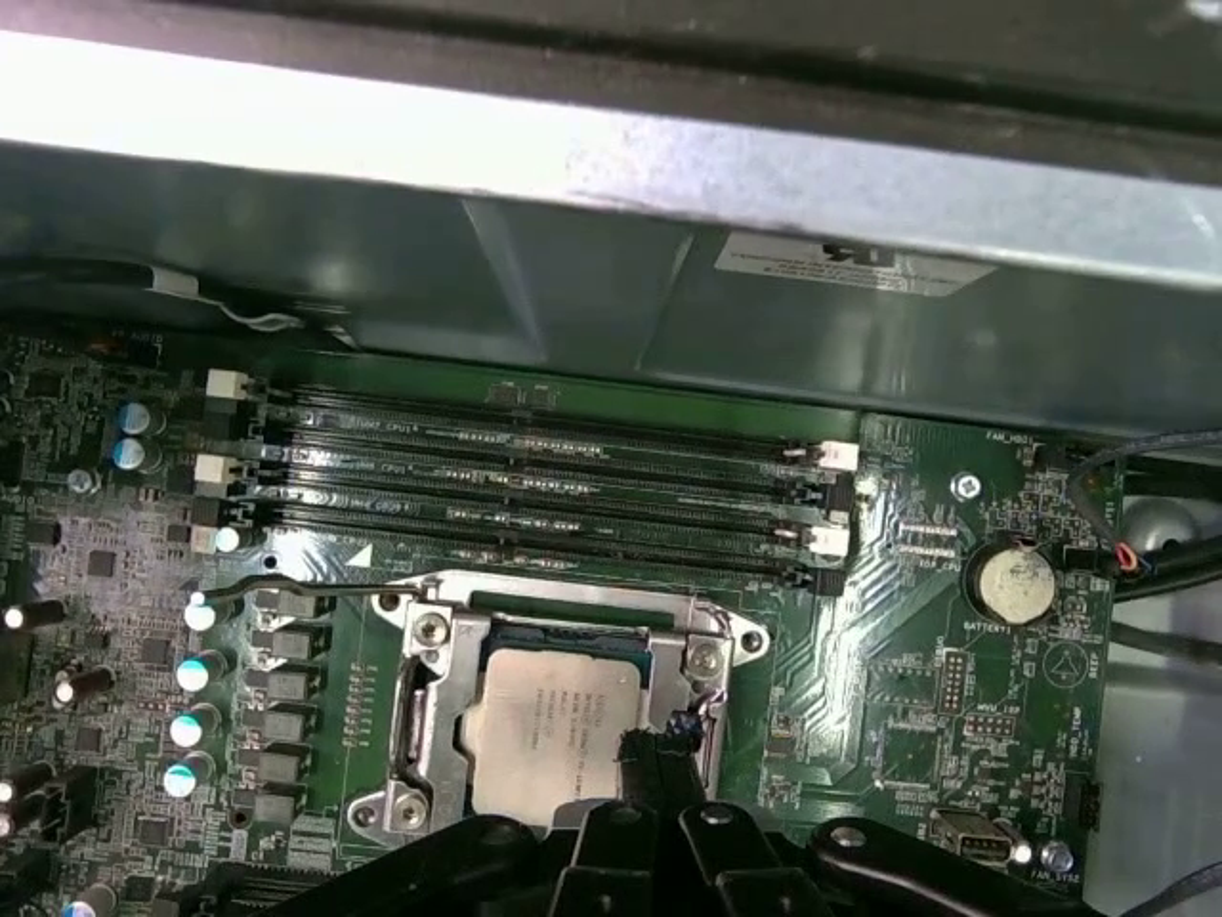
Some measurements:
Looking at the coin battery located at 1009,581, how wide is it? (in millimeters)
22mm
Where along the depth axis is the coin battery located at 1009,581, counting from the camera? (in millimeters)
195mm
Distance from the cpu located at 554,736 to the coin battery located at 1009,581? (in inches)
4.9in
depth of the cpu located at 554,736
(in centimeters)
18.9cm
